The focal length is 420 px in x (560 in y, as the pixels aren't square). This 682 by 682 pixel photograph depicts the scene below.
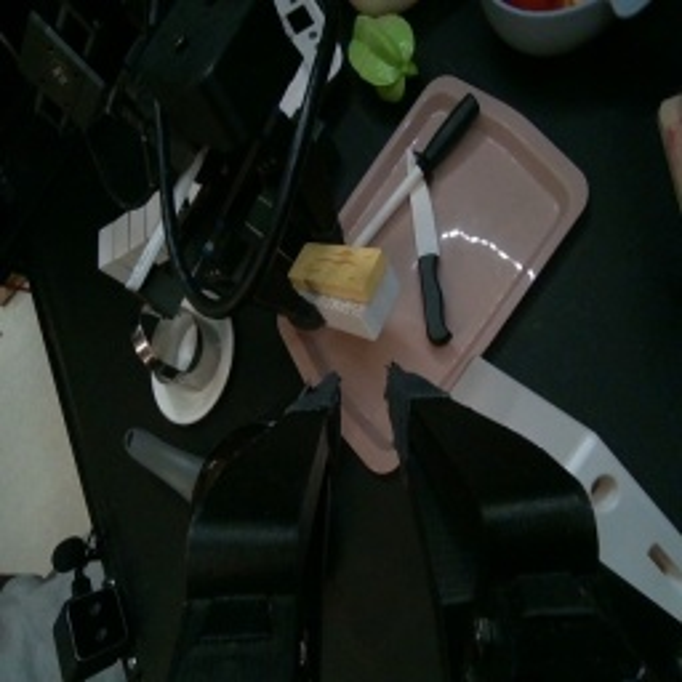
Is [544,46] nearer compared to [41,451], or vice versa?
[544,46]

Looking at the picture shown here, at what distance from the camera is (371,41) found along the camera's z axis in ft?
1.173

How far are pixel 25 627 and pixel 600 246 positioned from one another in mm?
737

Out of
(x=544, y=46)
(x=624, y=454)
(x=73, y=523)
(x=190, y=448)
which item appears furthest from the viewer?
(x=73, y=523)

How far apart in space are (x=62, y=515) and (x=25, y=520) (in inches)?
6.96

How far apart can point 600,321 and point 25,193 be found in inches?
29.37

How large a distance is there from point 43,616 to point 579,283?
688 mm

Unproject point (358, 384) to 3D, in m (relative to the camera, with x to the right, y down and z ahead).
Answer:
(0.012, 0.027, 0.329)

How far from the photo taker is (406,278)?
334 mm

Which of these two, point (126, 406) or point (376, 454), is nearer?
point (376, 454)

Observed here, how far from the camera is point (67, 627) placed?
34.2cm

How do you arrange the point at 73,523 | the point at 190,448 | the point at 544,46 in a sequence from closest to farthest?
the point at 544,46
the point at 190,448
the point at 73,523

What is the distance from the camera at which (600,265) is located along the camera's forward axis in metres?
0.278

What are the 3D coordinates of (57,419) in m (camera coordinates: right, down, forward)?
(-0.985, 0.208, 1.428)

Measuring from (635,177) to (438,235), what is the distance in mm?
135

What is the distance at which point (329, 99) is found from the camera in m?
0.413

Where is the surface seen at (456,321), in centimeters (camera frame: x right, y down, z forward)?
(8.4, -1.0, 30.9)

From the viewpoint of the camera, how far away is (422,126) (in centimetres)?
36.0

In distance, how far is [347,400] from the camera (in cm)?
33.0

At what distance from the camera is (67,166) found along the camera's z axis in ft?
1.964

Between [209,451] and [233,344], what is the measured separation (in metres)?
0.075

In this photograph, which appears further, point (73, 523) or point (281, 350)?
point (73, 523)

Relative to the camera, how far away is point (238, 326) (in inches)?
15.55
